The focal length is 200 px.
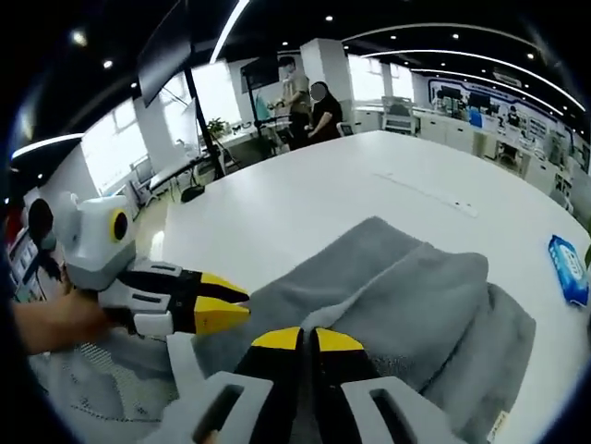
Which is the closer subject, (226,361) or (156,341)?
(226,361)

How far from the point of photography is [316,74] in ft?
10.469

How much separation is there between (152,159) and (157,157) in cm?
11.6

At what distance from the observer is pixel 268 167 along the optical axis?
0.657 meters

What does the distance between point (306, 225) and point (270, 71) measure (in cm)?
176.2

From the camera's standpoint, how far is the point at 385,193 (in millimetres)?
393

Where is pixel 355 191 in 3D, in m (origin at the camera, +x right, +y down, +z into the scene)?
(0.115, -0.097, 0.418)

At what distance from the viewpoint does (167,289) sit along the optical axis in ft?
0.477

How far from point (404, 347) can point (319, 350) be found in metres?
0.119

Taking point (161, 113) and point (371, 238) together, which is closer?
point (371, 238)

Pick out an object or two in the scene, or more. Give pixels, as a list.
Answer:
- blue packet (568, 268)

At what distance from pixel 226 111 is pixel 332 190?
12.513ft

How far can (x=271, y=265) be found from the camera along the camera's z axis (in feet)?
0.942

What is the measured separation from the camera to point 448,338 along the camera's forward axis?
13.4 centimetres

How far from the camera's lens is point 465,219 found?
282 millimetres

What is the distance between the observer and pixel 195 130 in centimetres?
54.3

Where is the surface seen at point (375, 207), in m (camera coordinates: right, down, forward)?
(0.140, -0.054, 0.359)

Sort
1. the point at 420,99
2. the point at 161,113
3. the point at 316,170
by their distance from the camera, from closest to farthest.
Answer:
the point at 316,170 → the point at 161,113 → the point at 420,99
